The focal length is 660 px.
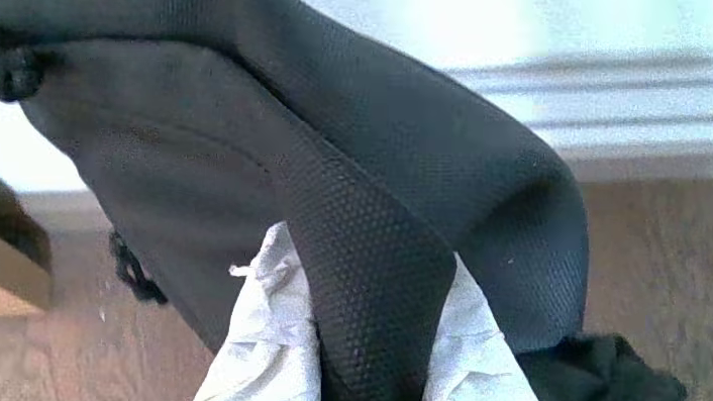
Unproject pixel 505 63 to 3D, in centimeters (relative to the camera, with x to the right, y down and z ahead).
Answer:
(14.5, -13.4, 68.3)

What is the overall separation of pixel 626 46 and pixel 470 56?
0.15 meters

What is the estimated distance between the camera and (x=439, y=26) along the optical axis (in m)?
0.69

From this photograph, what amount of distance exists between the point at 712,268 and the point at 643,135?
15.7 cm

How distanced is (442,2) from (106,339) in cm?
48.2

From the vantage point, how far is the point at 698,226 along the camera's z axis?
707 millimetres

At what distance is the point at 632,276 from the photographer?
2.238ft

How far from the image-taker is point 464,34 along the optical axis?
69.1 cm

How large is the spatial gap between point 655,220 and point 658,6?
0.22 meters

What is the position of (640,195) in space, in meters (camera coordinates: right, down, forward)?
(0.293, -0.003, 0.716)

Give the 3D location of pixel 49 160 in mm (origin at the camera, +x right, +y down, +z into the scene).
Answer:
(-265, -35, 550)

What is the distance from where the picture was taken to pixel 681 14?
71.3 cm

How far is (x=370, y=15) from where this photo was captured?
693mm

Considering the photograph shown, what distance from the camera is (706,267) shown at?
2.267 ft

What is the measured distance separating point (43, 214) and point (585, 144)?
1.739ft

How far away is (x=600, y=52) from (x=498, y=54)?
10.1 centimetres

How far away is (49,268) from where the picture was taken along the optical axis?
2.114ft

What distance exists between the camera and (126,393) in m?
0.60
